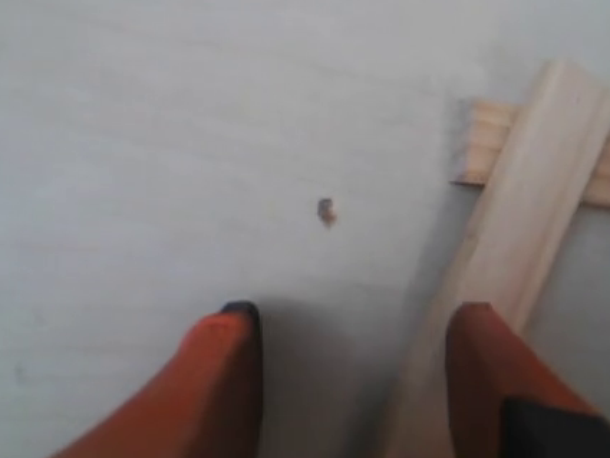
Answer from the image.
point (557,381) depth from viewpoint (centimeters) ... 9.2
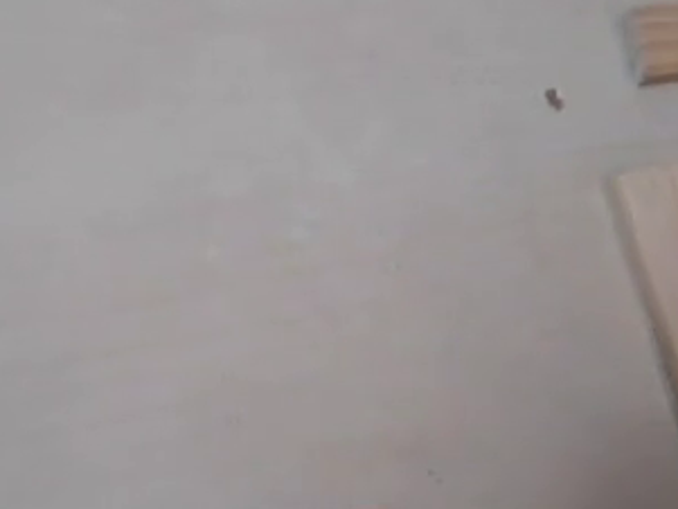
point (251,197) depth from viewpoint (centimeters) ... 24.0
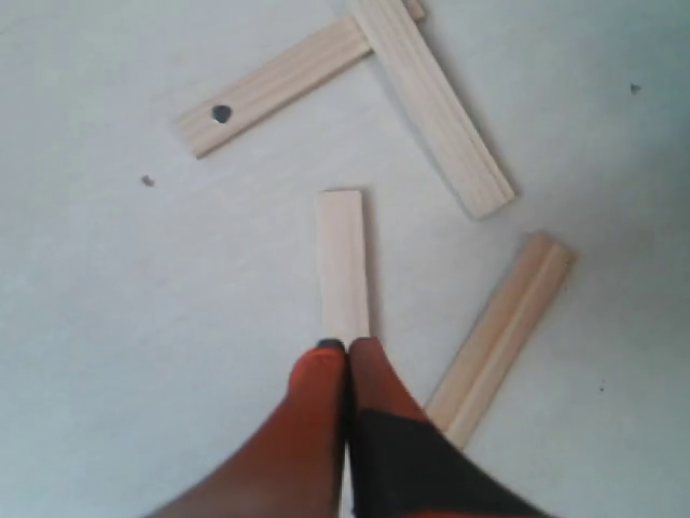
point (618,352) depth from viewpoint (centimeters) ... 20.7
